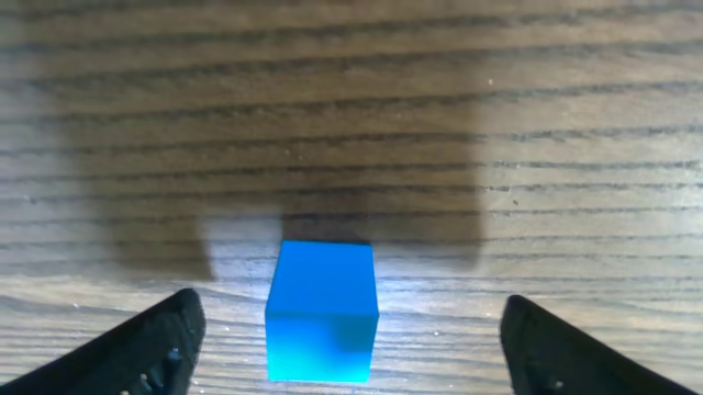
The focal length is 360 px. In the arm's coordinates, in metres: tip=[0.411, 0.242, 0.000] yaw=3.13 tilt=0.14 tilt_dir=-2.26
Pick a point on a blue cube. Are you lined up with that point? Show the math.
Blue cube: at (324, 313)
Spot straight below the gripper: (353, 307)
Error right in the image ≈ -0.006 m
Error up in the image ≈ 0.010 m
Image right, in the arm's axes = (cos(yaw), sin(yaw)) = (cos(3.13), sin(3.13)) = (-1.000, 0.012)
Image up, in the arm's axes = (-sin(yaw), cos(yaw)) = (-0.012, -1.000)
Move = error right × image right + error up × image up = -0.006 × (-1.000, 0.012) + 0.010 × (-0.012, -1.000) = (0.006, -0.010) m
New position = tip + move = (0.411, 0.242) + (0.006, -0.010) = (0.417, 0.232) m
Distance to move = √(0.006² + (-0.010)²) = 0.012 m
Lined up (within 0.02 m)? 0.012 < 0.02, so yes
